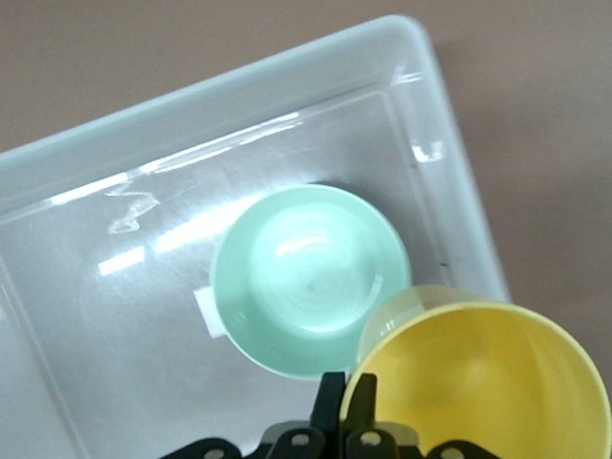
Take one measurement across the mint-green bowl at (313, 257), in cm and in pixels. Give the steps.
Real size: about 12.6 cm
Edges: (249, 356), (360, 198)
Size in the image = sqrt((360 - 249)^2 + (356 - 198)^2) = 193 px
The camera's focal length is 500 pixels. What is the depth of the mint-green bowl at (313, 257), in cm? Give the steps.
Distance = focal length * real size / size in the image = 500 * 12.6 / 193 = 32.6 cm
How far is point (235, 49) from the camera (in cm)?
32.8
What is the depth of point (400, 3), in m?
0.329
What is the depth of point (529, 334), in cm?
17.6
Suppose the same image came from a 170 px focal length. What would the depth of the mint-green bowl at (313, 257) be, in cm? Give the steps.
Distance = focal length * real size / size in the image = 170 * 12.6 / 193 = 11.1 cm
